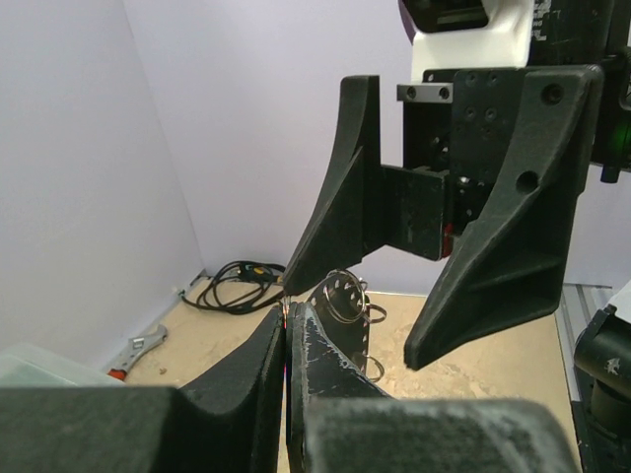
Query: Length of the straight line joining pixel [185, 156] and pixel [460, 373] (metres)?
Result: 0.679
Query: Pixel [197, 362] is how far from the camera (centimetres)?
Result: 71.2
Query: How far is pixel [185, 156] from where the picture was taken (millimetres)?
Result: 903
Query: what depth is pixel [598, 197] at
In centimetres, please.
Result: 65.7
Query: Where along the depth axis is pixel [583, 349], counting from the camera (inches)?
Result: 17.5
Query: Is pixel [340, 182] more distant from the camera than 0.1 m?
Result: yes
